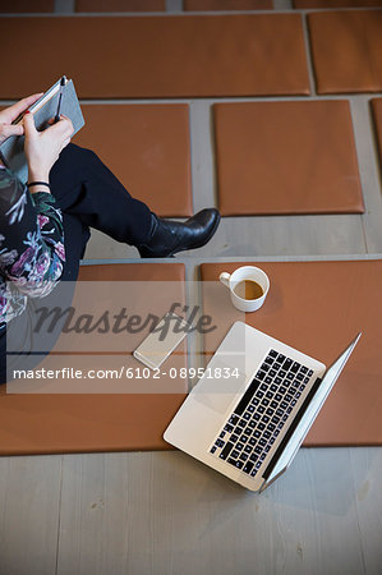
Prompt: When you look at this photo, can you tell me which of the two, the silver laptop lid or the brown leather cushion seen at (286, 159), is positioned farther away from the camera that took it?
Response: The brown leather cushion

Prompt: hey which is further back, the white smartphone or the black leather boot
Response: The black leather boot

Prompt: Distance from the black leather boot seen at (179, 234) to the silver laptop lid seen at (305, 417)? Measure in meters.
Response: 0.59m

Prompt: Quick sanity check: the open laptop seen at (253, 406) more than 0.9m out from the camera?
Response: Yep

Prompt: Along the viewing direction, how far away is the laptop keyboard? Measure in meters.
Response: 1.44m

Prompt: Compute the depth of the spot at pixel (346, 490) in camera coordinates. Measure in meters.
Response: 1.46m

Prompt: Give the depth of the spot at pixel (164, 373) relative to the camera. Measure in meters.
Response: 1.50m

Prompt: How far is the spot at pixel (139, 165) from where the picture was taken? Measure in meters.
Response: 1.96m

